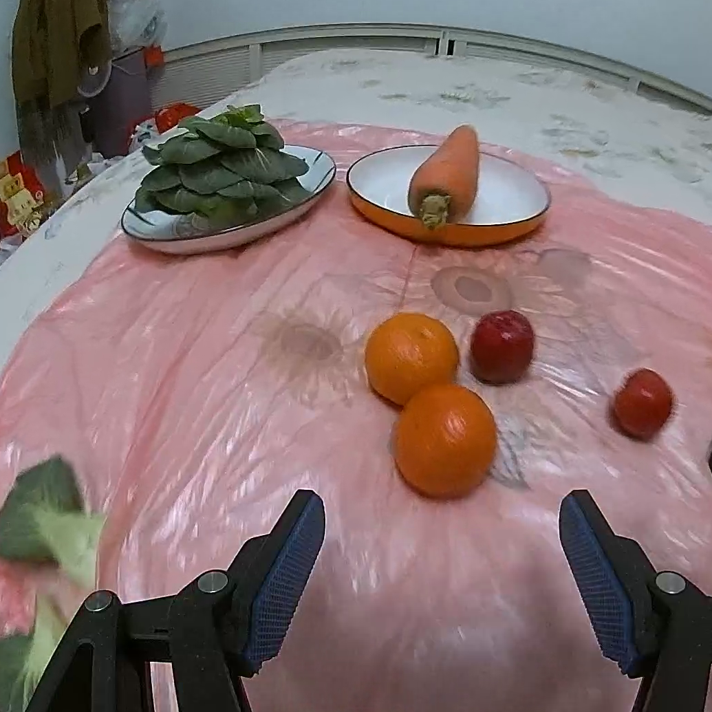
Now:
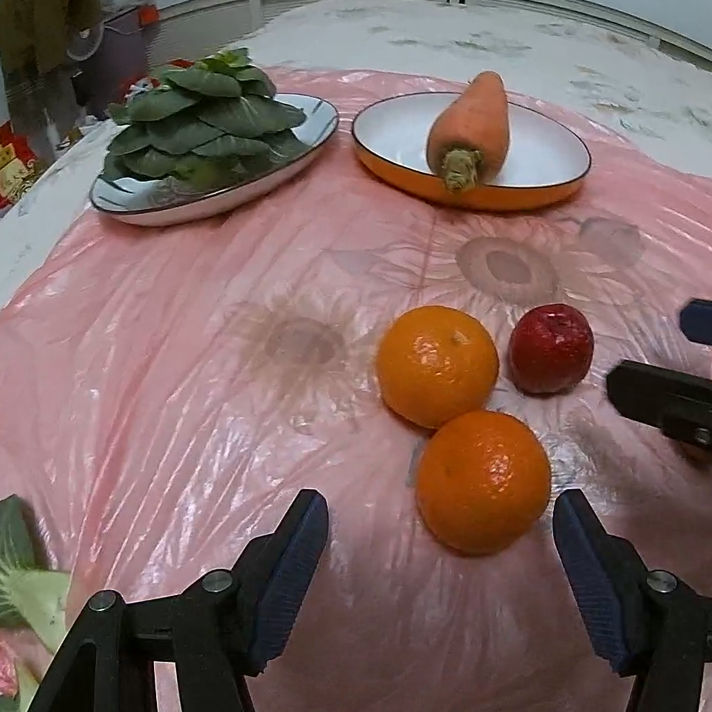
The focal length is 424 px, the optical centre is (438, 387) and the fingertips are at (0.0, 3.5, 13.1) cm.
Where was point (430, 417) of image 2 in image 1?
[404, 392]
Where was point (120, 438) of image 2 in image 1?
[158, 409]
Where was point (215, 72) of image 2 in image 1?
[235, 126]
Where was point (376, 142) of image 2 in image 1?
[367, 190]
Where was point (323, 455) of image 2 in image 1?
[322, 421]
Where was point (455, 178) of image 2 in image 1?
[429, 218]
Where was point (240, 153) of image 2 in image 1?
[255, 196]
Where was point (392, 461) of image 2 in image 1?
[376, 429]
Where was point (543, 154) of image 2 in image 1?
[507, 196]
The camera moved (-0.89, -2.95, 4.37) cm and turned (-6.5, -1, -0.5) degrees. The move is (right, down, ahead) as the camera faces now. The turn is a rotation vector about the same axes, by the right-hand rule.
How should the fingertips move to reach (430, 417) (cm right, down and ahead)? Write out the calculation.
Same point in image 1: (404, 392)
Lens distortion: small
With the camera's turn undone = (404, 392) rotated by (6.5, 1, 0.5) degrees = (411, 344)
Disparity in y = 344 − 417 = -73 px
Pixels from centre = 344 − 387 = -43 px
Depth = (focal length × move down − pixels from centre × move ahead) / disparity = (424 × (-2.95) − (-43) × 4.37) / (-73) = (-1250.8 − (-187.91)) / (-73) = -1062.89 / (-73) = 14.6 cm
Right of the camera = (x − centre x) × depth / focal length = (430 − 438) × 14.6 / 424 = -0.3 cm
Down from the camera = (y − centre y) × depth / focal length = (417 − 387) × 14.6 / 424 = 1.0 cm
From the fingertips = (right, down, depth) − fingertips = (-0.3, 1.0, 14.6) − (0.0, 3.5, 13.1) = (-0.3, -2.5, 1.5) cm
Is that point where the fingertips would close? no
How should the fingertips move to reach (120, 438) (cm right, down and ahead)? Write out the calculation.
Same point in image 1: (158, 409)
Lens distortion: too large to triangulate
Depth ≈ 12.8 cm
Right of the camera ≈ -12.2 cm
Down from the camera ≈ 2.0 cm
From the fingertips = (right, down, depth) − fingertips = (-12.2, 2.0, 12.8) − (0.0, 3.5, 13.1) = (-12.2, -1.5, -0.3) cm
Is that point where the fingertips would close? no
